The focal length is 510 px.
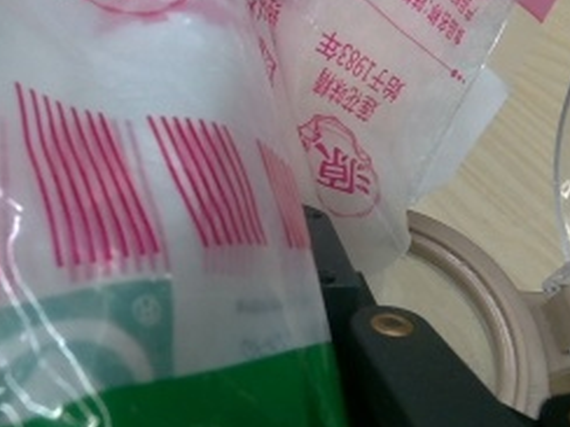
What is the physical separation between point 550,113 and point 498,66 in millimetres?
39

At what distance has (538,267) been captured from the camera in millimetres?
227

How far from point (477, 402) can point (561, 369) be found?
7.4cm

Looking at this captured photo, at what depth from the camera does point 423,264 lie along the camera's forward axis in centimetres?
12.6

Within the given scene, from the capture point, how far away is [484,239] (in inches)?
9.24

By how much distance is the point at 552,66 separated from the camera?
0.288 metres

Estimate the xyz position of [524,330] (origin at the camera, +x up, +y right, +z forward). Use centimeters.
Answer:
(-2.6, 5.4, 12.1)

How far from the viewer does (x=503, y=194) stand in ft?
0.810

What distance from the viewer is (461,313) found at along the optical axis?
13.0 cm

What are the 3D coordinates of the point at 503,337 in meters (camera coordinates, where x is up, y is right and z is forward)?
(-0.028, 0.049, 0.121)

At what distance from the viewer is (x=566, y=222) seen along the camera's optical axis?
23.7 cm

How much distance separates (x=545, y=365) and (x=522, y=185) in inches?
5.87

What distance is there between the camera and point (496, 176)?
253mm

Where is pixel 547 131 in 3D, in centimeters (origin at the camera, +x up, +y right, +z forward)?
(4.1, 12.9, 26.5)

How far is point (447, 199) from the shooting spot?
9.71 inches
